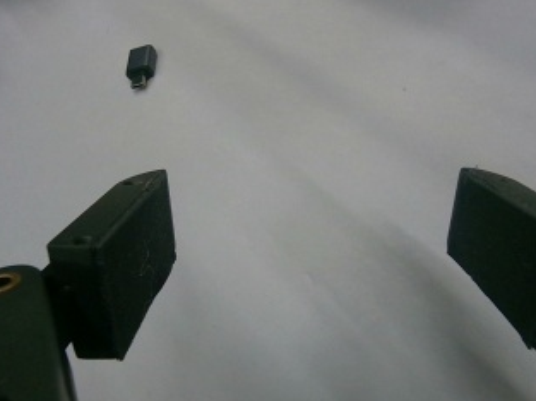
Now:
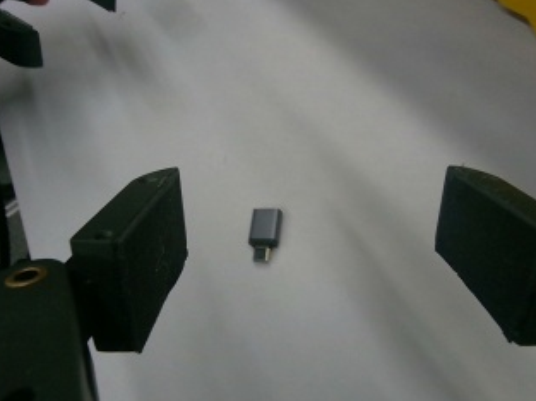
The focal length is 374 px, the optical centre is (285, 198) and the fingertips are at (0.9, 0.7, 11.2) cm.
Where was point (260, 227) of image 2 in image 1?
[135, 60]
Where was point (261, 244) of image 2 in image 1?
[136, 73]
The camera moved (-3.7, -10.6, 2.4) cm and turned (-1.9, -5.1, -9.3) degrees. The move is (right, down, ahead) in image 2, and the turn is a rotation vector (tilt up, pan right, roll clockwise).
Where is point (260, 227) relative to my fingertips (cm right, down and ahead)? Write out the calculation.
Match in image 1: (135, 60)
Lens distortion: small
Without the rotation = (135, 60) rotated by (1.9, 5.1, 9.3) degrees = (195, 30)
Disparity in y = 30 - 227 = -197 px
Pixels from centre = 30 - 198 = -168 px
Depth = (focal length × move down - pixels from centre × move ahead) / disparity = (374 × (-10.6) - (-168) × 2.4) / (-197) = (-3964.4 - (-403.2)) / (-197) = -3561.2 / (-197) = 18.1 cm
Right of the camera = (x - centre x) × depth / focal length = (260 - 285) × 18.1 / 374 = -1.2 cm
Down from the camera = (y - centre y) × depth / focal length = (227 - 198) × 18.1 / 374 = 1.4 cm
Offset = (right, down, depth) - fingertips = (-1.2, 1.4, 18.1) - (0.9, 0.7, 11.2) = (-2.1, 0.7, 6.9) cm
Between the fingers? no
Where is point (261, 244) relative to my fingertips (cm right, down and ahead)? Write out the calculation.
Match in image 1: (136, 73)
Lens distortion: small
Without the rotation = (136, 73) rotated by (1.9, 5.1, 9.3) degrees = (194, 43)
Disparity in y = 43 - 244 = -201 px
Pixels from centre = 43 - 198 = -155 px
Depth = (focal length × move down - pixels from centre × move ahead) / disparity = (374 × (-10.6) - (-155) × 2.4) / (-201) = (-3964.4 - (-372)) / (-201) = -3592.4 / (-201) = 17.9 cm
Right of the camera = (x - centre x) × depth / focal length = (261 - 285) × 17.9 / 374 = -1.1 cm
Down from the camera = (y - centre y) × depth / focal length = (244 - 198) × 17.9 / 374 = 2.2 cm
Offset = (right, down, depth) - fingertips = (-1.1, 2.2, 17.9) - (0.9, 0.7, 11.2) = (-2.0, 1.5, 6.7) cm
Between the fingers? no
